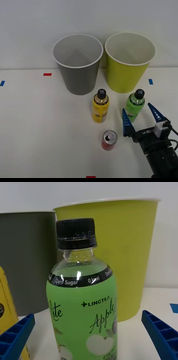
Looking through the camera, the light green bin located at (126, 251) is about 0.239 m away.
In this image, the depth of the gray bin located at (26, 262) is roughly 0.301 m.
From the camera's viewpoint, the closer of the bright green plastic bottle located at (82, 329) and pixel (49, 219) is the bright green plastic bottle located at (82, 329).
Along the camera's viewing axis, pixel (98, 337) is 0.116 m out.
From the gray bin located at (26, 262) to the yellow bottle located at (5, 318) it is 0.152 m.
